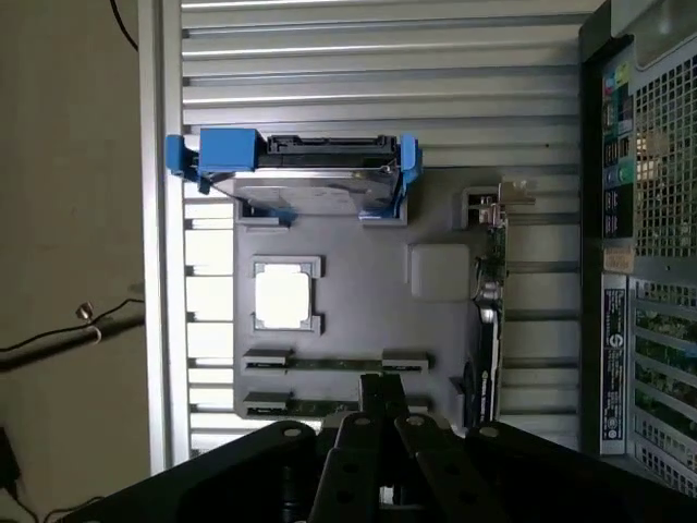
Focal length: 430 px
[request] Q: distance between the point at (x=335, y=40) and the point at (x=474, y=90)? Answer in cm.
[reply] Looks like 12.1 cm.
[request] which is deeper the point at (x=335, y=40) or the point at (x=75, y=78)
[reply] The point at (x=75, y=78) is further away.
[request] Need to know if the point at (x=49, y=56) is further from the camera than the point at (x=358, y=53). Write 1 for yes and 0 for no.
[reply] 1
[request] How far does the camera sit from the point at (x=520, y=253)? Answer in cm.
[reply] I'd say 34.9 cm.
[request] What's the z-distance of the point at (x=218, y=352) from the camera? Answer in cm.
[reply] The depth is 36.5 cm.
[request] How far is the point at (x=520, y=253) to the point at (x=75, y=78)? Answer in cm.
[reply] Somewhere around 136.8 cm.
